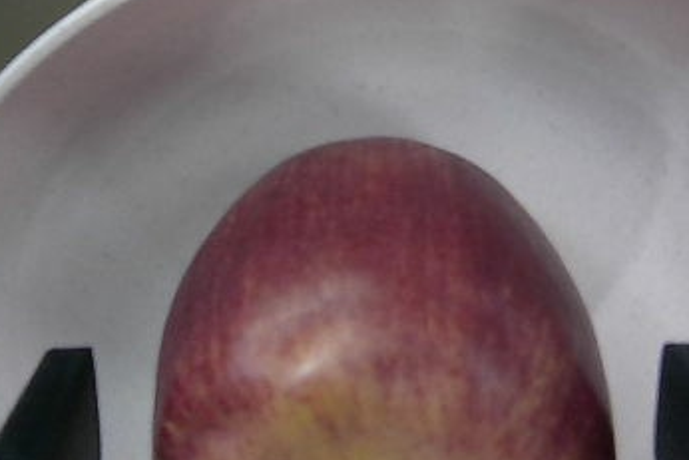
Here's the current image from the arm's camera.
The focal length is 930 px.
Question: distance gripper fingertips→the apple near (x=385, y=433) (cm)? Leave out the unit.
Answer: 4.0

